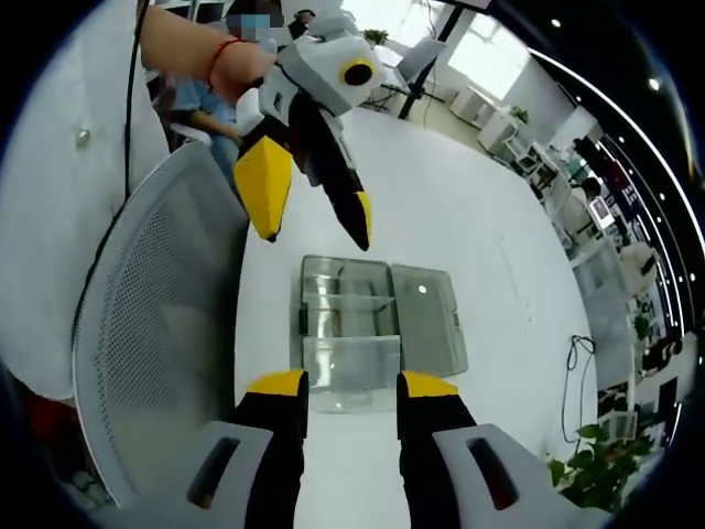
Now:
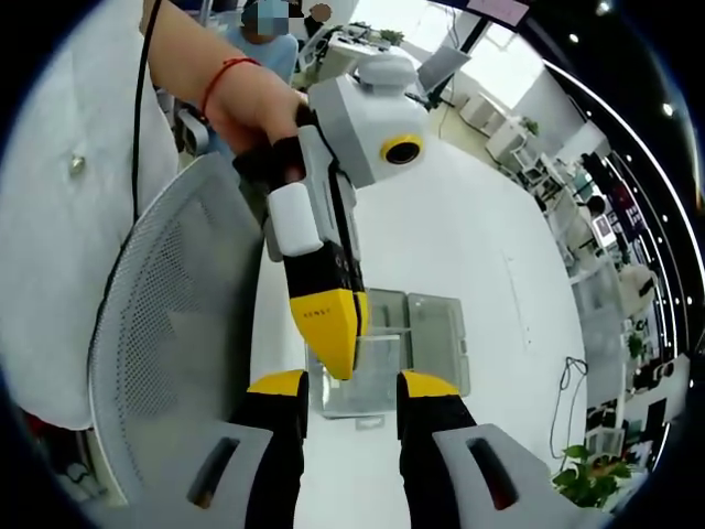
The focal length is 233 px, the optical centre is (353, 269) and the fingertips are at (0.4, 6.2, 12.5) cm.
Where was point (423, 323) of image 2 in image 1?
[409, 295]
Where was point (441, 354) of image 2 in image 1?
[431, 325]
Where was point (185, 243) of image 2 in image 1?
[172, 220]
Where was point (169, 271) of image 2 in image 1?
[156, 247]
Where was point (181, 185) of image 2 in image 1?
[169, 166]
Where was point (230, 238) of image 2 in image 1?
[215, 220]
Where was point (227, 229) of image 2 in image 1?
[211, 211]
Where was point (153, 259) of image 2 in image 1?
[141, 234]
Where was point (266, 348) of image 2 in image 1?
[249, 335]
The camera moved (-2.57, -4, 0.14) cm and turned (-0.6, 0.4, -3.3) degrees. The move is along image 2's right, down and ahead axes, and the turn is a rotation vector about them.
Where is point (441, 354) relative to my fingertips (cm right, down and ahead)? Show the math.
Match in image 1: (431, 325)
Lens distortion: too large to triangulate
Depth by eye ≈ 31.6 cm
Right of the camera ≈ 13.1 cm
Down from the camera ≈ 12.7 cm
Offset = (right, down, depth) - fingertips = (13.1, 12.7, 31.6) - (0.4, 6.2, 12.5) = (12.7, 6.5, 19.1) cm
Between the fingers? no
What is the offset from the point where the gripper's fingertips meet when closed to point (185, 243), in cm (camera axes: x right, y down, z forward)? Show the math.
Match in image 1: (172, 220)
Lens distortion: too large to triangulate
Depth by eye ≈ 18.7 cm
Right of the camera ≈ -16.6 cm
Down from the camera ≈ -2.7 cm
Offset = (right, down, depth) - fingertips = (-16.6, -2.7, 18.7) - (0.4, 6.2, 12.5) = (-17.0, -8.9, 6.2) cm
Between the fingers? no
